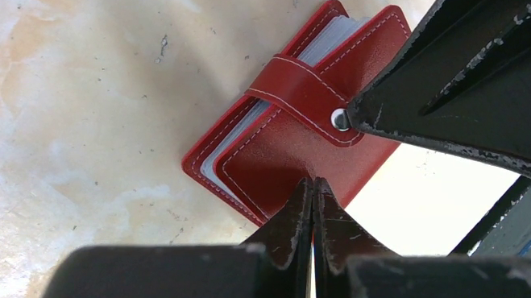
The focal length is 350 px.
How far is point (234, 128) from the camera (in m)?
0.144
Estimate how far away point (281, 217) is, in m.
0.099
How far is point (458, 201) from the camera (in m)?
0.262
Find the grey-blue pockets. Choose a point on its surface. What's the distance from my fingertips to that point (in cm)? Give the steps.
Where the fingertips would meet: at (311, 186), depth: about 14.9 cm
Grey-blue pockets: at (287, 121), depth: about 13.6 cm
Forward = object depth - fingertip depth = 13.6 - 14.9 = -1.3 cm
Right of the fingertips: about -1.0 cm
Down from the fingertips: about -2.7 cm
Distance = sqrt(forward^2 + right^2 + down^2) = sqrt((-1.3)^2 + (-1.0)^2 + (-2.7)^2) = 3.2 cm
